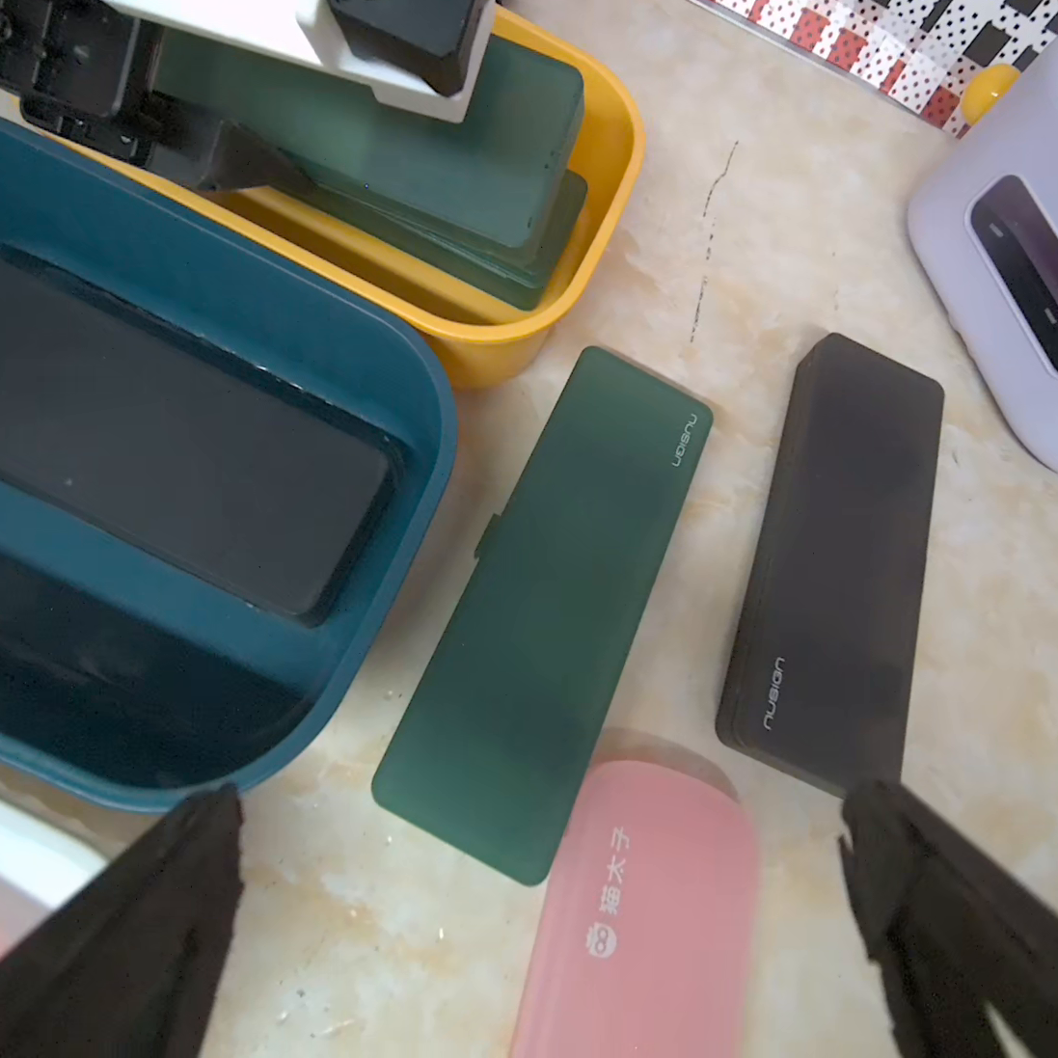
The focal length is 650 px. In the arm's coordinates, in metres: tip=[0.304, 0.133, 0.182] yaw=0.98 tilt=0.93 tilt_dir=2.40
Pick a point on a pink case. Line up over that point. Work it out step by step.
Pink case: pixel (637, 979)
Going straight down, the gripper lands at: (458, 819)
Offset right in the image: about 0.066 m
Offset up in the image: about -0.047 m
Image right, in the arm's axes = (cos(yaw), sin(yaw)) = (cos(0.98), sin(0.98)) = (0.557, 0.830)
Image up, in the arm's axes = (-sin(yaw), cos(yaw)) = (-0.830, 0.557)
Move = offset right * image right + offset up * image up = 0.066 * (0.557, 0.830) + (-0.047) * (-0.830, 0.557) = (0.076, 0.029) m
Goal = tip + move = (0.304, 0.133) + (0.076, 0.029) = (0.380, 0.162) m
Length of the move = sqrt(0.076^2 + 0.029^2) = 0.081 m
Already lined up (within 0.02 m)? 0.081 >= 0.02, so no
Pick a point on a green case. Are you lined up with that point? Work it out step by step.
Green case: pixel (488, 754)
Going straight down, the gripper lands at: (458, 819)
Offset right in the image: about 0.010 m
Offset up in the image: about 0.020 m
Image right, in the arm's axes = (cos(yaw), sin(yaw)) = (cos(0.98), sin(0.98)) = (0.557, 0.830)
Image up, in the arm's axes = (-sin(yaw), cos(yaw)) = (-0.830, 0.557)
Move = offset right * image right + offset up * image up = 0.010 * (0.557, 0.830) + 0.020 * (-0.830, 0.557) = (-0.011, 0.019) m
Goal = tip + move = (0.304, 0.133) + (-0.011, 0.019) = (0.293, 0.152) m
Length of the move = sqrt((-0.011)^2 + 0.019^2) = 0.022 m
Lined up (within 0.02 m)? 0.022 >= 0.02, so no
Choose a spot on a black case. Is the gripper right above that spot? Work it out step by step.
Black case: pixel (823, 658)
Going straight down, the gripper lands at: (458, 819)
Offset right in the image: about 0.149 m
Offset up in the image: about 0.058 m
Image right, in the arm's axes = (cos(yaw), sin(yaw)) = (cos(0.98), sin(0.98)) = (0.557, 0.830)
Image up, in the arm's axes = (-sin(yaw), cos(yaw)) = (-0.830, 0.557)
Move = offset right * image right + offset up * image up = 0.149 * (0.557, 0.830) + 0.058 * (-0.830, 0.557) = (0.035, 0.156) m
Goal = tip + move = (0.304, 0.133) + (0.035, 0.156) = (0.339, 0.289) m
Length of the move = sqrt(0.035^2 + 0.156^2) = 0.160 m
Lined up (within 0.02 m)? 0.160 >= 0.02, so no
